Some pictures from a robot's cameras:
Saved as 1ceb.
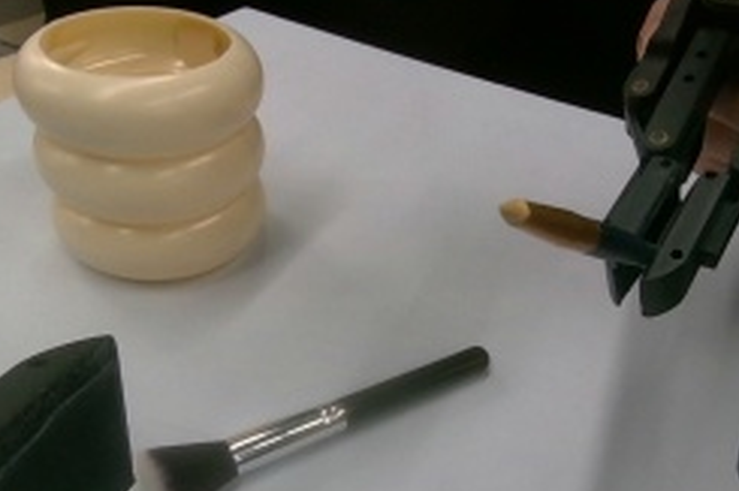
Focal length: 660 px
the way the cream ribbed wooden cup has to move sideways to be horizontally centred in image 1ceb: right.
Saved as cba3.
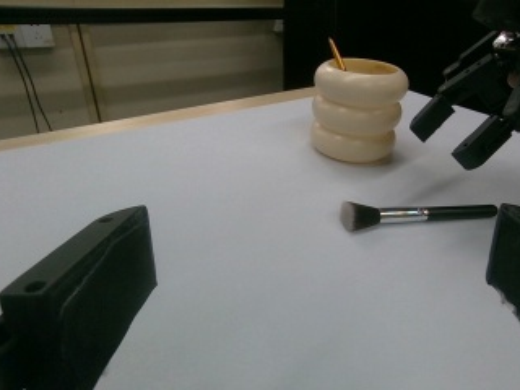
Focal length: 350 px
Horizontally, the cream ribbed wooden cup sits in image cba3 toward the right.
